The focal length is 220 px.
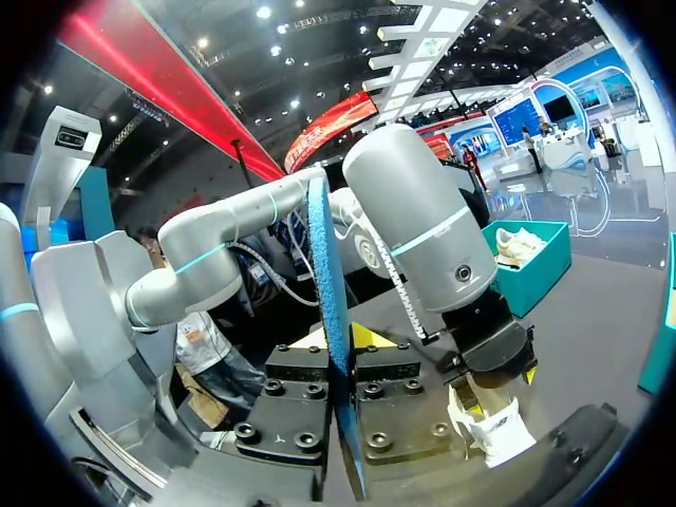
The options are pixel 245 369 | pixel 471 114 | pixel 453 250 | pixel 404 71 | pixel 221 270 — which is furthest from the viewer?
pixel 471 114

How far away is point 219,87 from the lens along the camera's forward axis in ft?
12.825

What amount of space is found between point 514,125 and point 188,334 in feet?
26.199

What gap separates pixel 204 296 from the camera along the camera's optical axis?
1.089 feet

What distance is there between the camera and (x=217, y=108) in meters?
4.219

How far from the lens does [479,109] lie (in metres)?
5.992

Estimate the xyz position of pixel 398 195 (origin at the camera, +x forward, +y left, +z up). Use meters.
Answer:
(0.188, -0.049, 0.041)

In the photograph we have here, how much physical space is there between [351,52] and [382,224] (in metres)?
6.473

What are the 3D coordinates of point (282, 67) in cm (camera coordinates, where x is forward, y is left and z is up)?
(414.2, 149.9, 437.9)

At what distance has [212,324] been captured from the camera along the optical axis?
1.205 meters

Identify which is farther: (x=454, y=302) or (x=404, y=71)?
(x=404, y=71)

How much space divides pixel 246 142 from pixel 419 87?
585.8cm

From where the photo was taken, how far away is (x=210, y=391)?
1001 mm

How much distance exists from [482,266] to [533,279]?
0.425 metres

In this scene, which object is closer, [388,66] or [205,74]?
[205,74]

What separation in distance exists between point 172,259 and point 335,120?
6.537 m

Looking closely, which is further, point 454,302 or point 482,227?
point 482,227

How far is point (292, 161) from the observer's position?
6.192 meters

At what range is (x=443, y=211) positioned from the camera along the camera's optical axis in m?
0.179

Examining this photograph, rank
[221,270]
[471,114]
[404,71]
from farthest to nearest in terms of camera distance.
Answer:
[471,114] → [404,71] → [221,270]

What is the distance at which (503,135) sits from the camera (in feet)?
16.845

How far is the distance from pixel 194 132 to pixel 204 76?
1.631 m

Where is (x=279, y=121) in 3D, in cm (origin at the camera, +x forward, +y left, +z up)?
(593.9, 194.0, 370.9)
